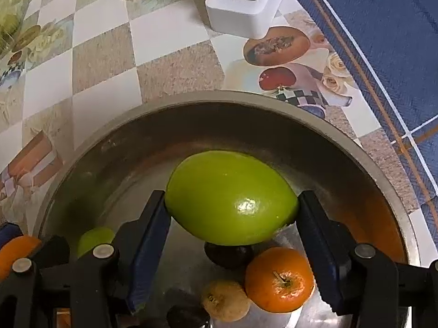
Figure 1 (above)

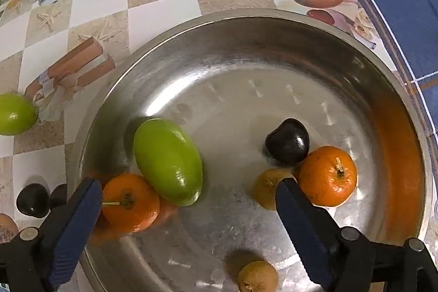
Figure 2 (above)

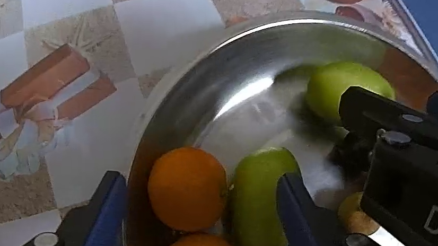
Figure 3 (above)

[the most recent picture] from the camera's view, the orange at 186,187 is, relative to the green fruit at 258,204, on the left.
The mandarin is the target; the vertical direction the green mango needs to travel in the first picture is down.
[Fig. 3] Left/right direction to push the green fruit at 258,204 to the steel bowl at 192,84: left.
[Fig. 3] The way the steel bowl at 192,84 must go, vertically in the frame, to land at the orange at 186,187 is down.
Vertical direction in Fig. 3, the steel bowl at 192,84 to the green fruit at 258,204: down.
